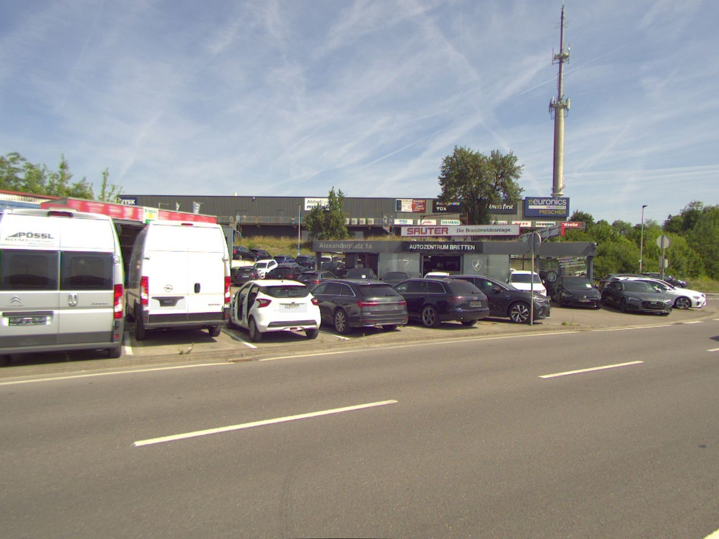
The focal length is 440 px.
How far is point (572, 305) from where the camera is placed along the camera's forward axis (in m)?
21.5

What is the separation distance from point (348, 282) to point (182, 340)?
4519 millimetres

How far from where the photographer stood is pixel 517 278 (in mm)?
23334

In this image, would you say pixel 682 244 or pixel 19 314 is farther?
pixel 682 244

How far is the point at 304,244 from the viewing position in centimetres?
6625

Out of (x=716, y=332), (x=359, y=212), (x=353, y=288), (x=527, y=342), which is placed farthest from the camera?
(x=359, y=212)

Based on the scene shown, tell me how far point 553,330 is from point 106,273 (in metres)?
11.6

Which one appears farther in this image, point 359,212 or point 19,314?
point 359,212

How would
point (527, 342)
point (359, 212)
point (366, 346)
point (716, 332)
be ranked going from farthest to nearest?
1. point (359, 212)
2. point (716, 332)
3. point (527, 342)
4. point (366, 346)

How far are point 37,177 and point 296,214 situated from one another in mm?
40355

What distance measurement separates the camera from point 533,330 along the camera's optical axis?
514 inches

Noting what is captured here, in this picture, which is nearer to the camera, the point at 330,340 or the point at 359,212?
the point at 330,340

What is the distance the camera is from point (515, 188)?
55873 mm

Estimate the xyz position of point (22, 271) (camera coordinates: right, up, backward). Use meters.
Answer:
(-6.76, -0.03, -8.63)

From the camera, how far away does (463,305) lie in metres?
13.0

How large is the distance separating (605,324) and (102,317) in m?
14.9

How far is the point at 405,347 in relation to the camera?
9.49m

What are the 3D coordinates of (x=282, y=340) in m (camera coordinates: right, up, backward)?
(-1.83, -1.62, -10.46)

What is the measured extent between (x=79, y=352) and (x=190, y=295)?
98.0 inches

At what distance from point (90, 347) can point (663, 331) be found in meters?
15.3

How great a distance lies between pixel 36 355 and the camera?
8161 mm

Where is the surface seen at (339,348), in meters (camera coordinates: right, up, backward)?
(-0.43, -1.59, -9.26)

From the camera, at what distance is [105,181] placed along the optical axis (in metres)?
43.8
